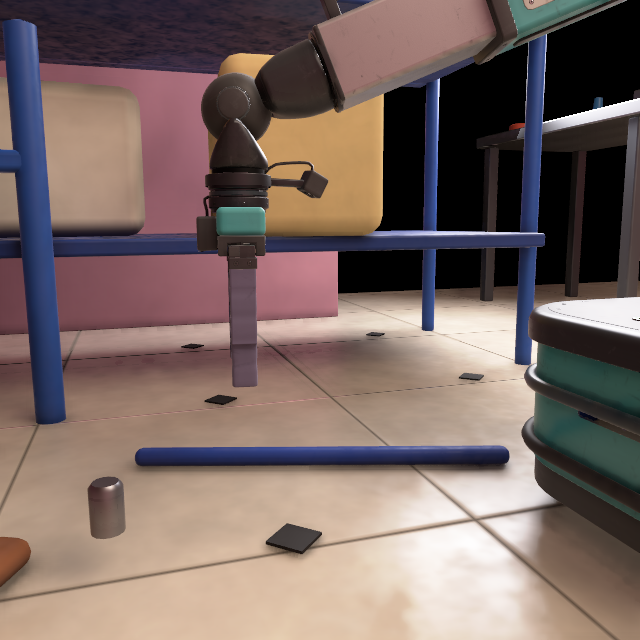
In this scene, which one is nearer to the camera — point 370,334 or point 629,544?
point 629,544

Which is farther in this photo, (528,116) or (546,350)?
(528,116)

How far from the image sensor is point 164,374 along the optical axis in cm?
157.0

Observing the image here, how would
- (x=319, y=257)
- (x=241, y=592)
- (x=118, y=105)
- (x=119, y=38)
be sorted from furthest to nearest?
(x=319, y=257)
(x=119, y=38)
(x=118, y=105)
(x=241, y=592)

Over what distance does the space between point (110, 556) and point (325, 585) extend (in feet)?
0.847

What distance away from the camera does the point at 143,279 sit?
2.267 meters

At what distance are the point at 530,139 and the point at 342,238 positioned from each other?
1.937ft

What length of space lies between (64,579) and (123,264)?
1.707m

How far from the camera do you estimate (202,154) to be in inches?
89.12

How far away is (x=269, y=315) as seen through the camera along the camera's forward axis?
243.2 centimetres

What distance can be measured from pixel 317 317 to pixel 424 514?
5.635 feet

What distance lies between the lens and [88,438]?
3.619 ft

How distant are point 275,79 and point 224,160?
0.094 meters

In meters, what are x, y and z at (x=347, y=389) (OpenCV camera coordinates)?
(0.064, 0.162, 1.416)

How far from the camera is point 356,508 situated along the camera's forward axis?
0.825 metres

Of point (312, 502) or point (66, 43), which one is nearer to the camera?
point (312, 502)

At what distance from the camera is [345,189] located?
1316mm

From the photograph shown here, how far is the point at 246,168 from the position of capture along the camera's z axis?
622 millimetres

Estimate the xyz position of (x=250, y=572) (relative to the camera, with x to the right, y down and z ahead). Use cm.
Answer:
(-7.7, 28.1, 67.5)

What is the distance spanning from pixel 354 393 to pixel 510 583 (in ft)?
2.463

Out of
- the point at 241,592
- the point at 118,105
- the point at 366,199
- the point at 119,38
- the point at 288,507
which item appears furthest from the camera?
the point at 119,38

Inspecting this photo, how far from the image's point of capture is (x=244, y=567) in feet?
2.247

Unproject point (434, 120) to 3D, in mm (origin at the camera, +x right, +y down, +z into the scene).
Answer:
(388, -677, 2058)
